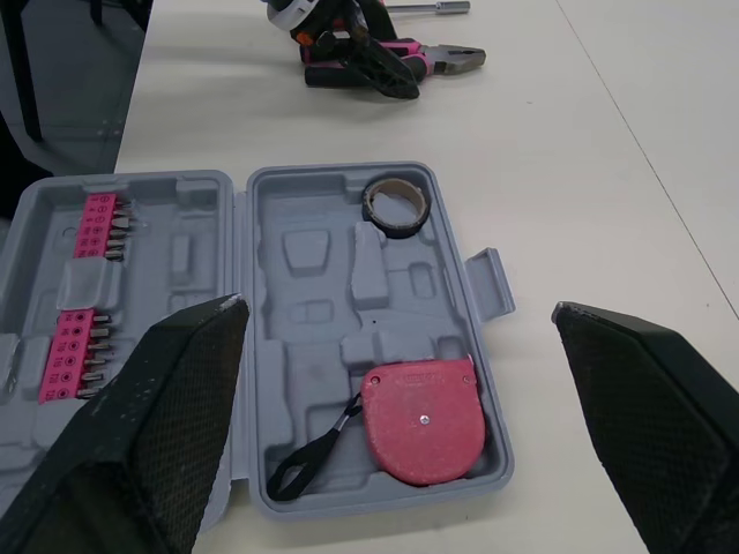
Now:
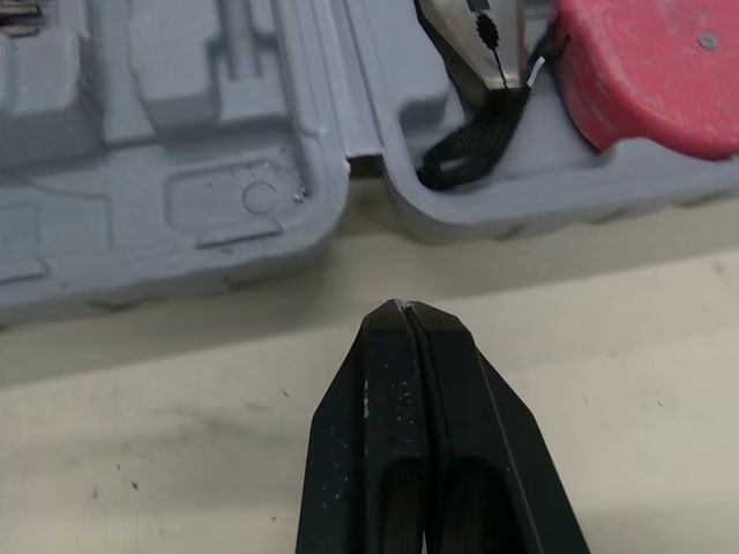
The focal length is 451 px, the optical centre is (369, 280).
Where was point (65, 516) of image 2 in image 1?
out of view
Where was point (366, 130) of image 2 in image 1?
[244, 463]
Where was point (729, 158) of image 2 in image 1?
[427, 486]
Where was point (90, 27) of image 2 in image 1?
hidden
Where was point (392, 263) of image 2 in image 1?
[257, 523]
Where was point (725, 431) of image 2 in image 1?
out of view
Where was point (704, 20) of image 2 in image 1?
[426, 407]
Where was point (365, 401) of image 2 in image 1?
on the gripper
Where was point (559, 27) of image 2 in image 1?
[360, 397]
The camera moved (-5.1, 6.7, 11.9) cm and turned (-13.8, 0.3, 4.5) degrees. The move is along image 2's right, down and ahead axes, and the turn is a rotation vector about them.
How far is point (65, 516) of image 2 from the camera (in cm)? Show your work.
Match in image 1: out of view, so can't triangulate
Estimated depth: about 9.0 cm
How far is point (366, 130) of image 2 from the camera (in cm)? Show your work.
Match in image 1: (244, 463)
Lens distortion: small
Without the rotation = (244, 463) rotated by (13.8, -0.3, -4.5) degrees = (259, 354)
Disparity in y = 354 - 130 = 224 px
Pixels from centre = 354 - 280 = 74 px
Depth = (focal length * move down - pixels from centre * move ahead) / disparity = (451 * 6.7 - 74 * 11.9) / 224 = (3021.7 - 880.6) / 224 = 2141.1 / 224 = 9.6 cm
